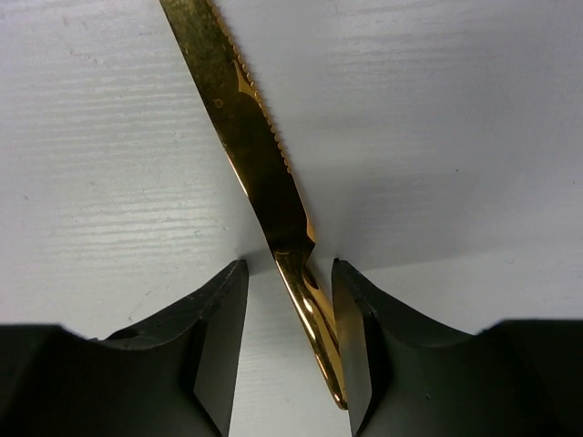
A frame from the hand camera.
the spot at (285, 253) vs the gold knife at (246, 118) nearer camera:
The gold knife at (246, 118)
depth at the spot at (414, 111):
120mm
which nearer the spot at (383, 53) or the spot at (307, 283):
The spot at (383, 53)
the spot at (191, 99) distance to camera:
118mm
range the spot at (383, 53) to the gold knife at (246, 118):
48mm
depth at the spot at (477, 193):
134mm
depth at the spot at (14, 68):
113mm
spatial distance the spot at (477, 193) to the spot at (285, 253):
77mm
